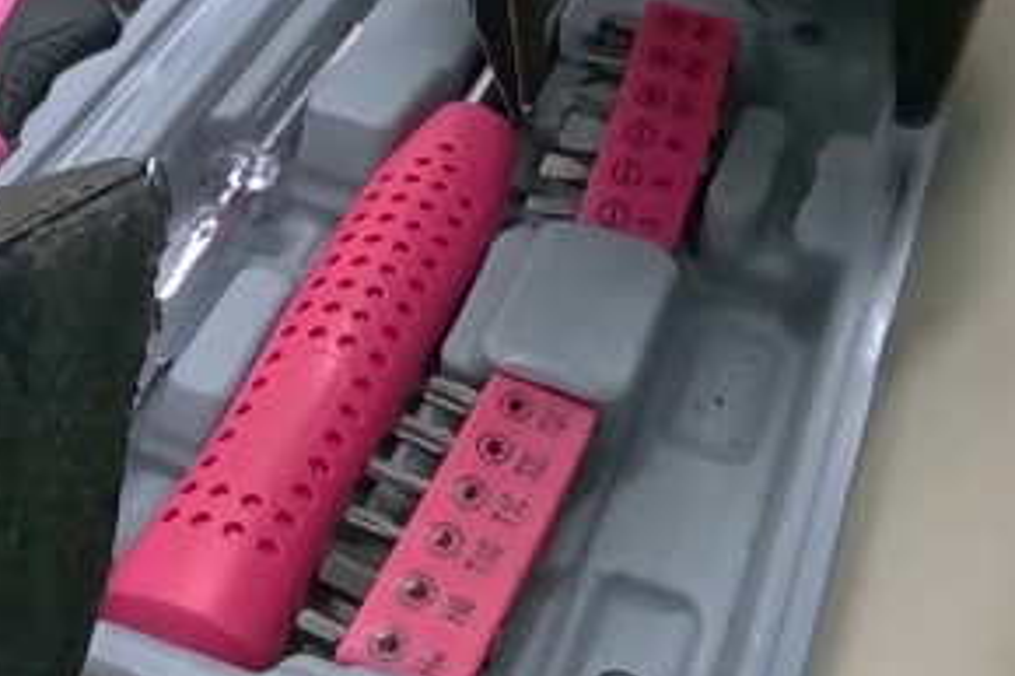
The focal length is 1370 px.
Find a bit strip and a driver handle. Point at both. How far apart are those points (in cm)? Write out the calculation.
Bit strip: pixel (642, 127), depth ≈ 22.4 cm
Driver handle: pixel (327, 369), depth ≈ 18.5 cm
Offset across the image ≈ 5.8 cm
Depth offset = 22.4 - 18.5 = 3.9 cm
Distance = sqrt(offset across the image^2 + depth offset^2) = sqrt(5.8^2 + 3.9^2) = 7.0 cm
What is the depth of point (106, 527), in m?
0.088
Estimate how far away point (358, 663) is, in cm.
15.9
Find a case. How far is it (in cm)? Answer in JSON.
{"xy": [694, 513], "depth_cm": 18.8}
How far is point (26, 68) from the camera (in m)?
0.218
